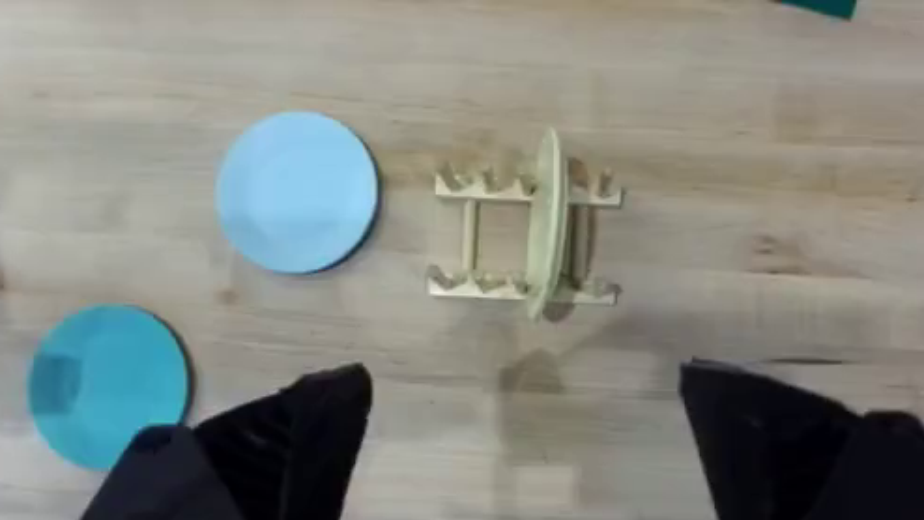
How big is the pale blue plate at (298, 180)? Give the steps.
Actual size ~ 11.3 cm
Edge pixels: (298, 113), (298, 272)
Size in the image = 272 - 113 = 159 px
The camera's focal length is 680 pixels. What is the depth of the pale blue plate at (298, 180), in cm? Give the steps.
Distance = focal length * actual size / size in the image = 680 * 11.3 / 159 = 48.3 cm
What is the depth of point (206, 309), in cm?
48.6
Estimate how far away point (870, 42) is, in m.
0.47
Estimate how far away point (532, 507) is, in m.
0.47
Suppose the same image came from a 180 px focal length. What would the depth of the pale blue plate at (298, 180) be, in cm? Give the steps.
Distance = focal length * actual size / size in the image = 180 * 11.3 / 159 = 12.8 cm
